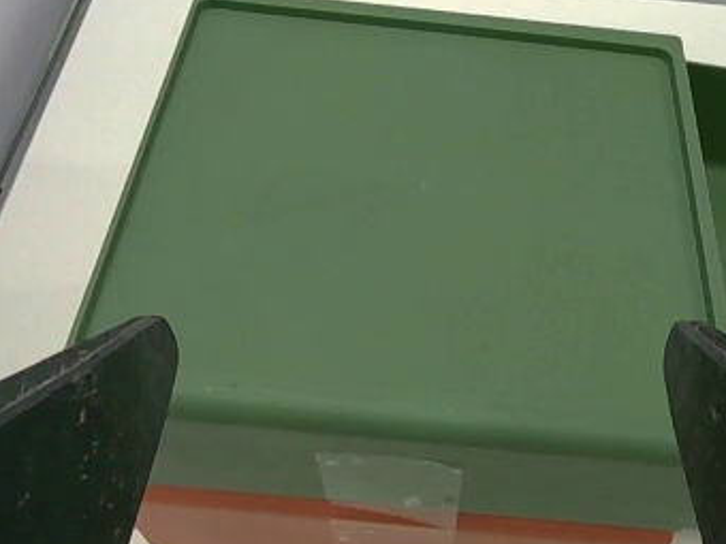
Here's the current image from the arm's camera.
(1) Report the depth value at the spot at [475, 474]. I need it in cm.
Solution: 25.1 cm
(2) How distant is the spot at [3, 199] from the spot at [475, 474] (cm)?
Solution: 43.9 cm
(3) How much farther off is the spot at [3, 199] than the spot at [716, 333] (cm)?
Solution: 45.0 cm
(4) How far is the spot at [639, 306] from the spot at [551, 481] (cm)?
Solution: 6.1 cm
